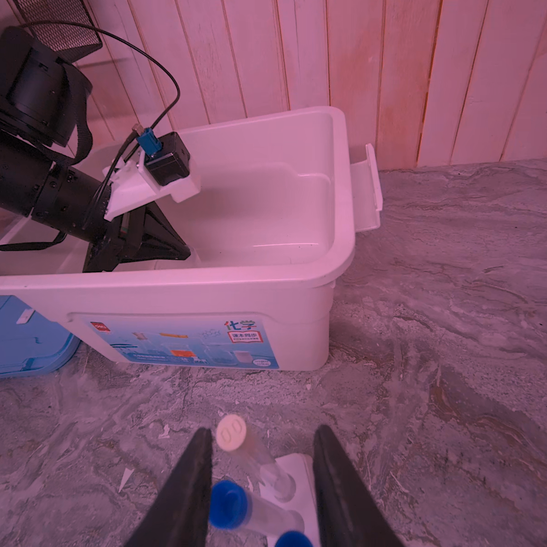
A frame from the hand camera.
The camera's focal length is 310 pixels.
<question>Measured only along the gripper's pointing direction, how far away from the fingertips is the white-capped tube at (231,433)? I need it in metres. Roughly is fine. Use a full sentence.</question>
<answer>Looking down the gripper's axis, the fingertips are behind the white-capped tube at (231,433) by 0.03 metres.</answer>
